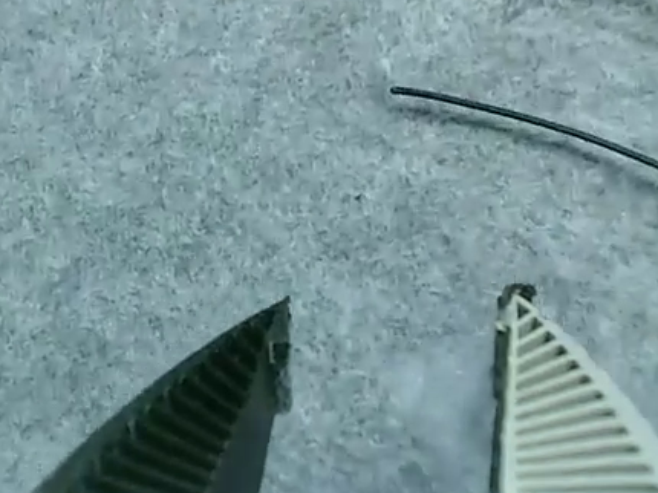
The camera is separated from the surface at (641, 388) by 14.4 cm.
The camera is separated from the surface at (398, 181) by 16.9 cm.
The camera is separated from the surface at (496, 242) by 15.9 cm.
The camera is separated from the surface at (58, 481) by 8.7 cm.
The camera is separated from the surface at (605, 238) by 15.1 cm.
